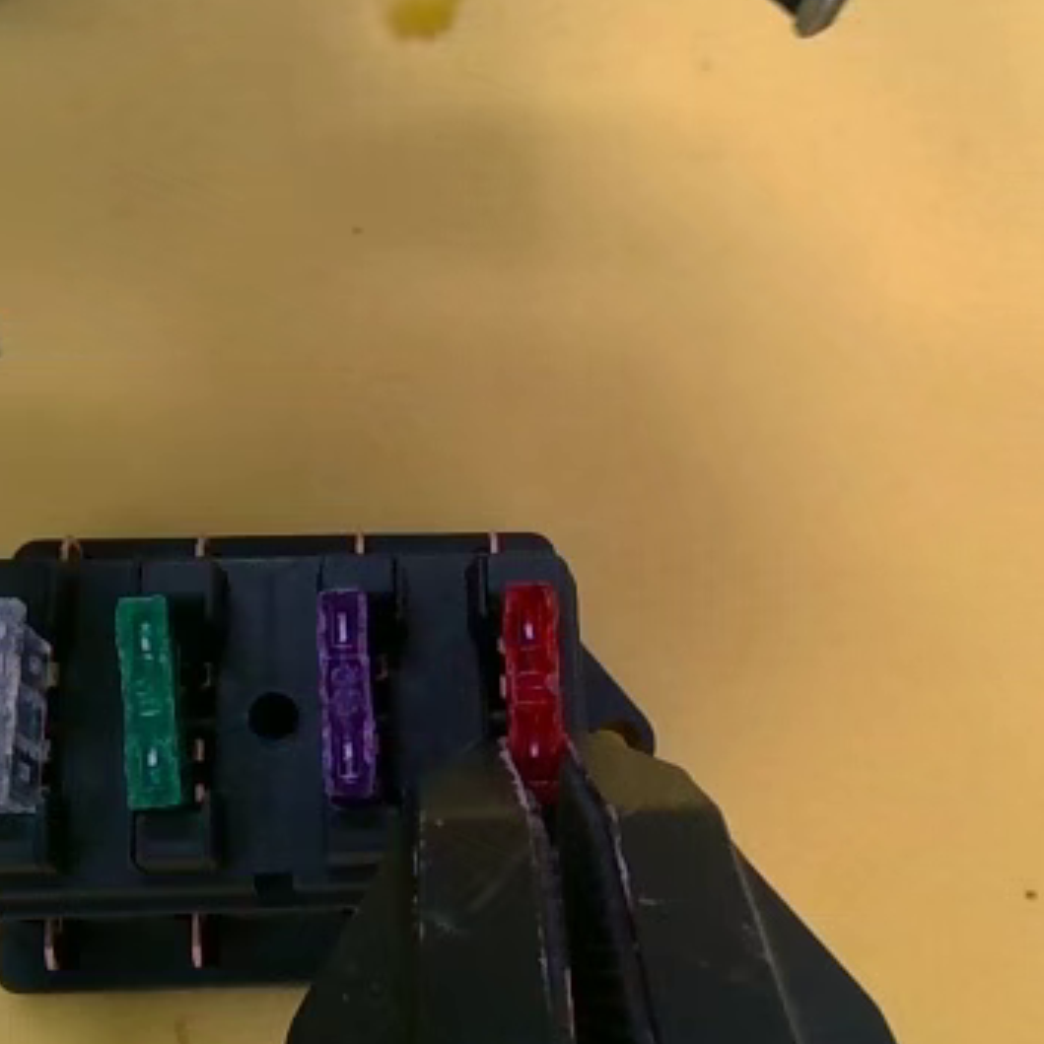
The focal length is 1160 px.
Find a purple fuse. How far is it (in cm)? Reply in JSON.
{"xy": [353, 782], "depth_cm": 11.7}
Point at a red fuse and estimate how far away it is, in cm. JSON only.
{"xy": [530, 604], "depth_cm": 12.0}
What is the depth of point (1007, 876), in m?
0.14
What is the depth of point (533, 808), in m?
0.08
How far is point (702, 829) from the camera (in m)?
0.08
